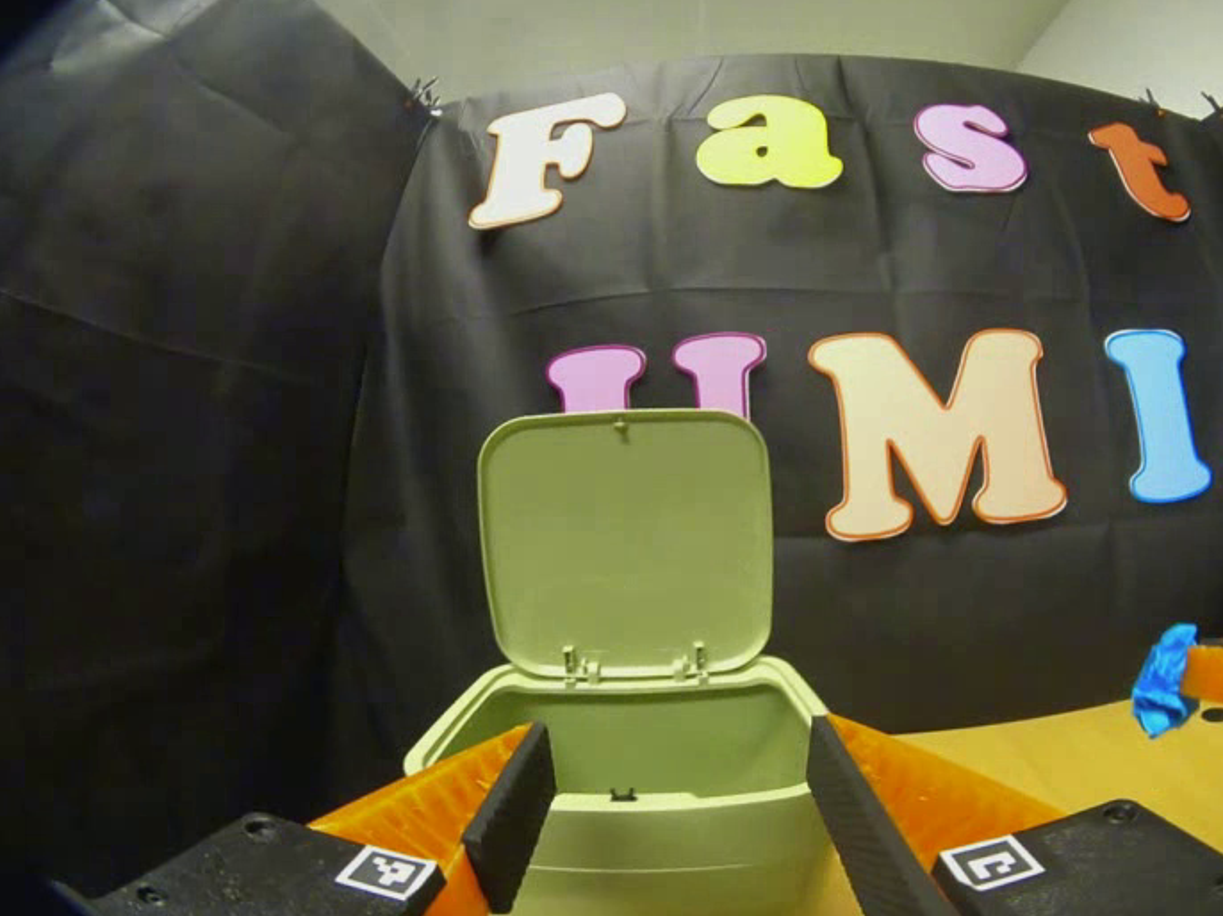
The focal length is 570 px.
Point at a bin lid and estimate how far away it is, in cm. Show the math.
Pixel: (621, 492)
Edge pixels: (482, 544), (771, 544)
Size in pixels = 771 - 482 = 289 px
Physical size ≈ 19.3 cm
Distance = focal length · physical size / size in pixels = 570 · 19.3 / 289 = 38.1 cm
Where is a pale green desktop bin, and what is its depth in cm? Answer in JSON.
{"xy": [708, 742], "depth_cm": 36.0}
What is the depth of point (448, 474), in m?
0.837
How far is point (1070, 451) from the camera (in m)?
0.652
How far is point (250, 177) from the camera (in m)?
0.456
